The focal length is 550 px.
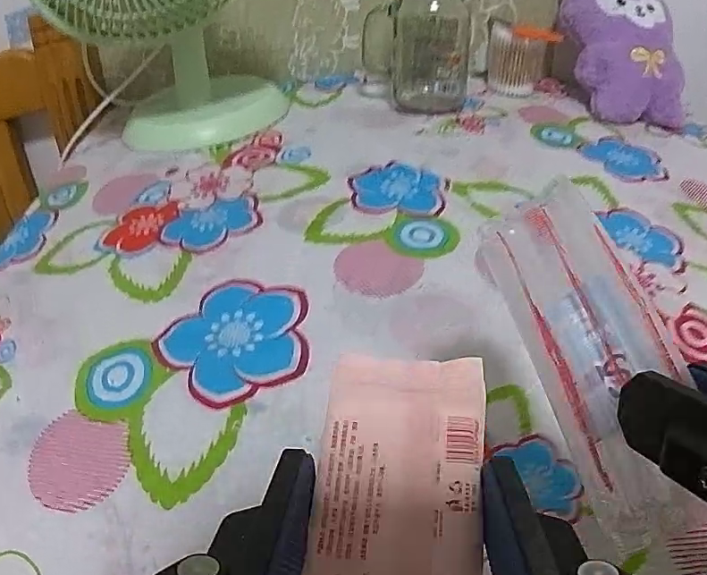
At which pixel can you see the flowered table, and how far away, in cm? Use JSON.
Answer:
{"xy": [173, 327], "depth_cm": 29.2}

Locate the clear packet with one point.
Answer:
[576, 318]

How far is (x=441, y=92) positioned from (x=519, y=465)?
38.7 cm

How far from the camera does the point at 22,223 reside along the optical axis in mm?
398

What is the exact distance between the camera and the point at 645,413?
103mm

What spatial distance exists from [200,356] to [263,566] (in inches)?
8.19

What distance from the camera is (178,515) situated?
0.668 ft

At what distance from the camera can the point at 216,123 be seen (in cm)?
47.9

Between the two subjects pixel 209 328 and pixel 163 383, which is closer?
pixel 163 383

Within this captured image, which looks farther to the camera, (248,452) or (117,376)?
(117,376)

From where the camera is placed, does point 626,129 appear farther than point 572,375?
Yes

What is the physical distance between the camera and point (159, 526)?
0.20 meters

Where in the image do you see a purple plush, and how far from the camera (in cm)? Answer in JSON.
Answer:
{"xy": [627, 41], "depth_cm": 48.5}

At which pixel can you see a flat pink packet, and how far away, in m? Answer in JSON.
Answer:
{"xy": [392, 504], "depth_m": 0.110}

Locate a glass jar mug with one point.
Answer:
[429, 44]

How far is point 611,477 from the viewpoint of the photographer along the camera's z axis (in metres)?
0.11

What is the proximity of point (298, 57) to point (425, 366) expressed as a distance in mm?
561

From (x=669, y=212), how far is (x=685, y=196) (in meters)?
0.04

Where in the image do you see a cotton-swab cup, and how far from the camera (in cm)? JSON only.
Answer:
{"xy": [515, 59], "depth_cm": 54.4}

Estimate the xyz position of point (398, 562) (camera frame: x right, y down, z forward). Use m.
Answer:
(0.008, 0.055, 0.101)

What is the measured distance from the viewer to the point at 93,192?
42.7cm

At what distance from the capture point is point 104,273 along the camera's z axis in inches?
13.22

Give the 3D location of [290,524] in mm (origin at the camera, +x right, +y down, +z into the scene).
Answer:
(-12, 42, 91)
